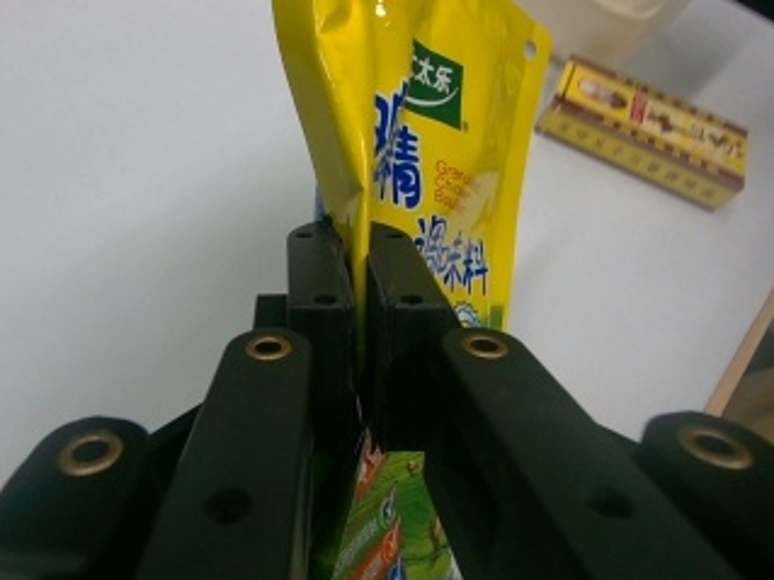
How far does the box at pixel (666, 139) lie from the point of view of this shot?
Roughly 31.5 cm.
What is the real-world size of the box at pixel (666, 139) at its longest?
Best guess, 11.9 cm.
